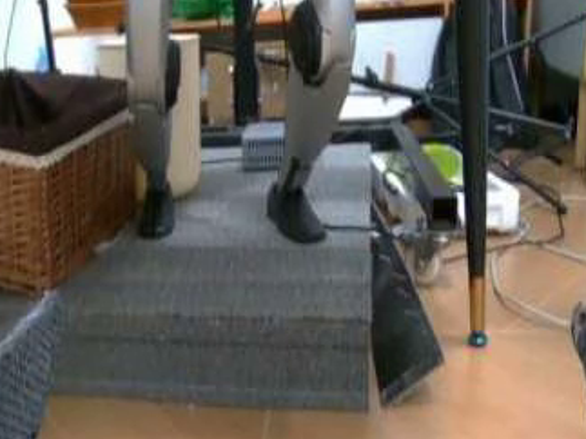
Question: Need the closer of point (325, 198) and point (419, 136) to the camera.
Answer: point (325, 198)

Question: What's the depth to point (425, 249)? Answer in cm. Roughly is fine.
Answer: 116

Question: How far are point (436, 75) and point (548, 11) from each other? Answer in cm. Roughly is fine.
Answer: 37

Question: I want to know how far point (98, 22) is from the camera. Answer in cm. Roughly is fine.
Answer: 216

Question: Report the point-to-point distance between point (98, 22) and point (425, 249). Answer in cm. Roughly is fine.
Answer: 151

